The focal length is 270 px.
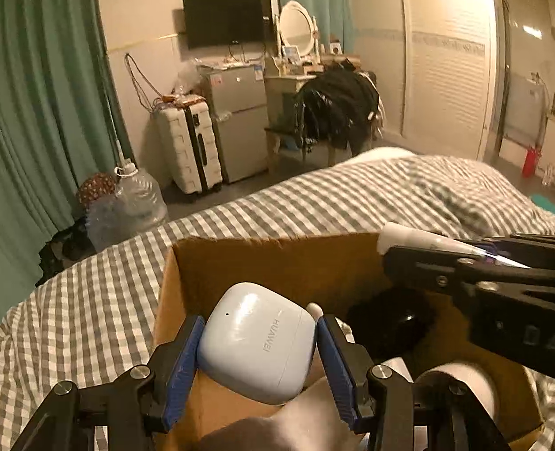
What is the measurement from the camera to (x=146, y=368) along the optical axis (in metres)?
0.067

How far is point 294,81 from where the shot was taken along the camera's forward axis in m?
1.752

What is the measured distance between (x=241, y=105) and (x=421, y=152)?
1715 mm

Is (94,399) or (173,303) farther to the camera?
(173,303)

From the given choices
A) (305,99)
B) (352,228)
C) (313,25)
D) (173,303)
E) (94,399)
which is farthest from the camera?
(313,25)

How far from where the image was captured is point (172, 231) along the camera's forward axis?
0.360 meters

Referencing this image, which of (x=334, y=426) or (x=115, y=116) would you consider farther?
(x=115, y=116)

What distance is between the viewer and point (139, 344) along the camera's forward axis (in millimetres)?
222

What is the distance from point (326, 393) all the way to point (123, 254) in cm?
30.9

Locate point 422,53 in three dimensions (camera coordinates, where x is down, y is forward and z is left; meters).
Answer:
(-1.539, 1.793, -1.285)

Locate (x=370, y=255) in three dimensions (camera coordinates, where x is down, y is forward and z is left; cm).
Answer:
(2.2, 20.2, -7.2)

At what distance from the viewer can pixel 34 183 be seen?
4.337ft

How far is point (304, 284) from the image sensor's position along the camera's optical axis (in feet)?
0.666

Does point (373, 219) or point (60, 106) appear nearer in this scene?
point (373, 219)

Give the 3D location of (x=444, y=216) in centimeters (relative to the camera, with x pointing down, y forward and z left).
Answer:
(-2.0, 38.0, -26.9)

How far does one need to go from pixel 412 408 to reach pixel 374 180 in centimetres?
41.6

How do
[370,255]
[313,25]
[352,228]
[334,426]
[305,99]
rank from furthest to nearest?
[313,25], [305,99], [352,228], [370,255], [334,426]

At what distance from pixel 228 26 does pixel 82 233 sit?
6.086 ft

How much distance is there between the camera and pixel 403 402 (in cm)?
5.6

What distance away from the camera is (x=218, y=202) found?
1754 millimetres

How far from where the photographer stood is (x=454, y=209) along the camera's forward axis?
38.0cm

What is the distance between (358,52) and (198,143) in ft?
6.592

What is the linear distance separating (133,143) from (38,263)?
1.089 meters
